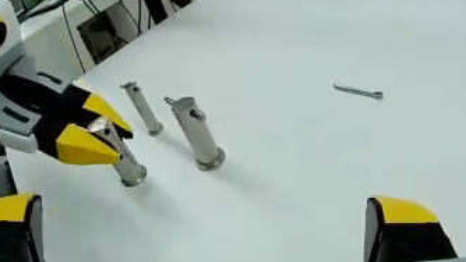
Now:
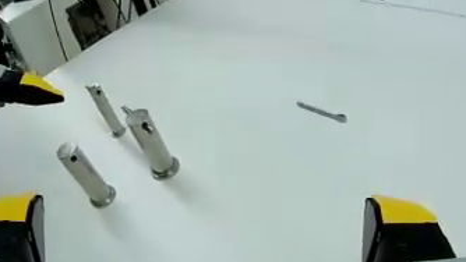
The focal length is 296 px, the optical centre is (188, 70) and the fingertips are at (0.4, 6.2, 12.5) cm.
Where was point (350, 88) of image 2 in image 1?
[380, 69]
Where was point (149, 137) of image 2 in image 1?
[197, 124]
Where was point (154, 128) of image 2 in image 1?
[202, 114]
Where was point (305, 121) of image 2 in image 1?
[341, 102]
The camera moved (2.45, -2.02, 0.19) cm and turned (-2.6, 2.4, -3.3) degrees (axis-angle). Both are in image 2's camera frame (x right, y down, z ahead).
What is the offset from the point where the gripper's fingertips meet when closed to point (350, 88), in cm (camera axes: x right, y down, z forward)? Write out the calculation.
Same point in image 1: (380, 69)
Lens distortion: large, but it has little effect on this depth
Corrected for the turn = (380, 69) rotated by (2.6, -2.4, 3.3) degrees = (363, 66)
Parallax in y = 66 - 88 = -22 px
Pixels from centre = 66 - 70 = -4 px
Depth = (focal length × move down - pixels from centre × move ahead) / parallax = (296 × (-2.02) - (-4) × 0.19) / (-22) = (-597.92 - (-0.76)) / (-22) = -597.16 / (-22) = 27.1 cm
Right of the camera ≈ 16.6 cm
Down from the camera ≈ 1.8 cm
Offset = (right, down, depth) - fingertips = (16.6, 1.8, 27.1) - (0.4, 6.2, 12.5) = (16.2, -4.4, 14.6) cm
Between the fingers? no
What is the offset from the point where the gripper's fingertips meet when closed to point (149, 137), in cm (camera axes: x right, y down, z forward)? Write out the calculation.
Same point in image 1: (197, 124)
Lens distortion: small
Corrected for the turn = (197, 124) rotated by (2.6, -2.4, 3.3) degrees = (182, 110)
Parallax in x = 182 - 149 = 33 px
Pixels from centre = 182 - 188 = -6 px
Depth = (focal length × move right - pixels from centre × move ahead) / parallax = (296 × 2.45 - (-6) × 0.19) / 33 = (725.2 - (-1.14)) / 33 = 726.34 / 33 = 22.0 cm
Right of the camera ≈ -3.0 cm
Down from the camera ≈ 5.1 cm
Offset = (right, down, depth) - fingertips = (-3.0, 5.1, 22.0) - (0.4, 6.2, 12.5) = (-3.4, -1.1, 9.5) cm
Between the fingers? no
